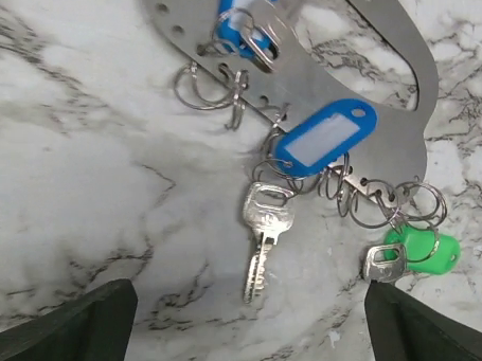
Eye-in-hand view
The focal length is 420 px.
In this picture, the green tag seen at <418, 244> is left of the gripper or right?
Right
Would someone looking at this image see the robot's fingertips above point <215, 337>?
Yes
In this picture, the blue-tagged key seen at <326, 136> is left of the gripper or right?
Right
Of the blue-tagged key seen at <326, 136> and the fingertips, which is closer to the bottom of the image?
The fingertips
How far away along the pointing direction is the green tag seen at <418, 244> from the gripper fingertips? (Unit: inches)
2.0 inches
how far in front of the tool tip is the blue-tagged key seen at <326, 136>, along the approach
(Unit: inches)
2.3 inches
